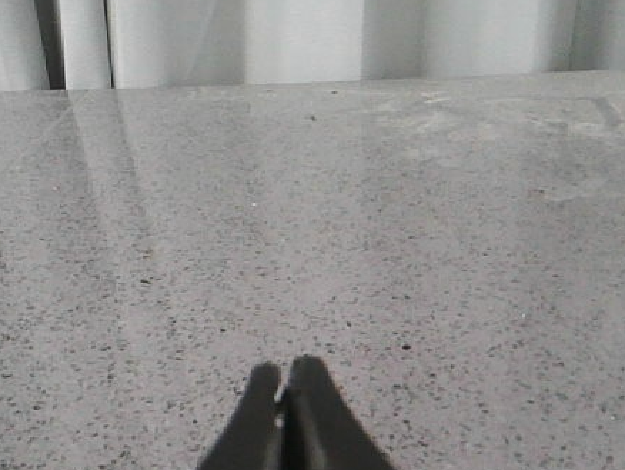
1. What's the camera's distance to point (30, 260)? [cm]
34.8 centimeters
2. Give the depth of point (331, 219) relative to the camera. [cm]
38.4 centimeters
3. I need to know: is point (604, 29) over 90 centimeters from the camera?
nope
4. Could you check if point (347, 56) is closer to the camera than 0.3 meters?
nope
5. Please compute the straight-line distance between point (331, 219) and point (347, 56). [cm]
30.5 centimeters
